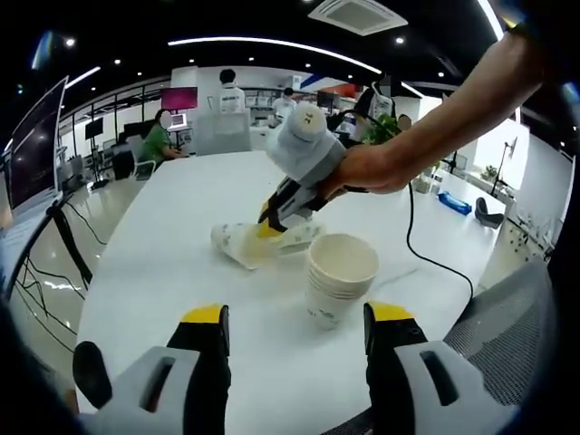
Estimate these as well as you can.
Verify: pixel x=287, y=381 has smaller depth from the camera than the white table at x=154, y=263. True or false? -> True.
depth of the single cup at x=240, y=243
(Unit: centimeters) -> 27.5
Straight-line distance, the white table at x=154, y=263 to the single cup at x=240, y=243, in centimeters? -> 18.1
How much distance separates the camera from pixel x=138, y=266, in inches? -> 10.2
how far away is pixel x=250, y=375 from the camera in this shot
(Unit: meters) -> 0.153
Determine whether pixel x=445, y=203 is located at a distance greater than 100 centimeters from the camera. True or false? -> False.
